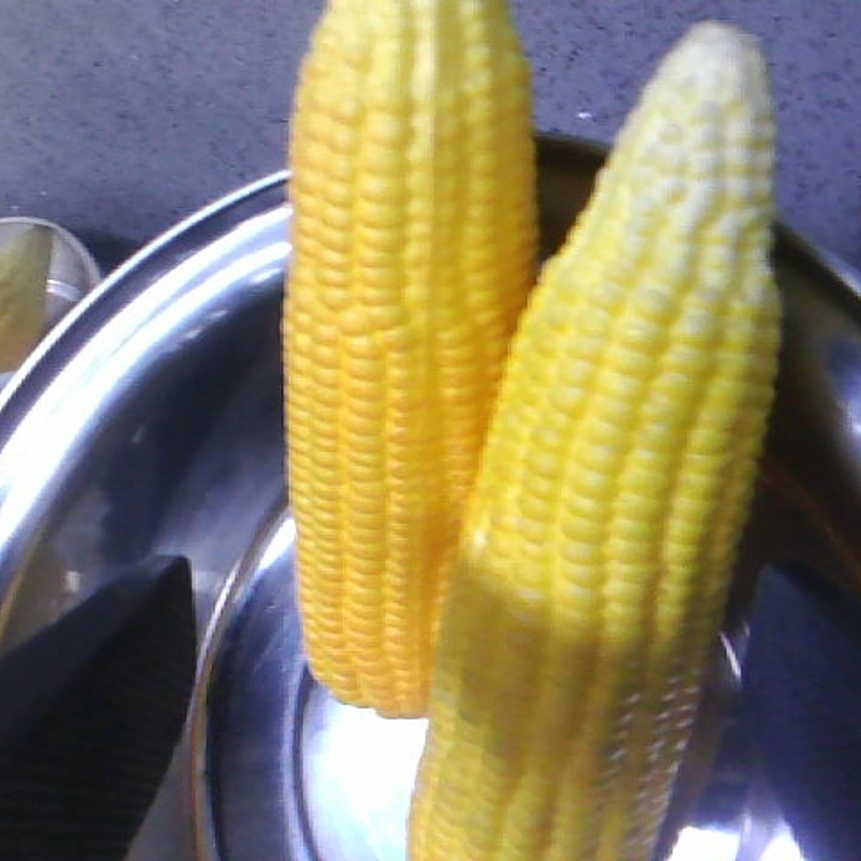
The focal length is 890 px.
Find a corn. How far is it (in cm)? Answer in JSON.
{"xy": [608, 506], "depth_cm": 14.2}
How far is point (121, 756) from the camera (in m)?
0.097
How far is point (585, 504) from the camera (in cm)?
14.3
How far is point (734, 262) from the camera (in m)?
0.131
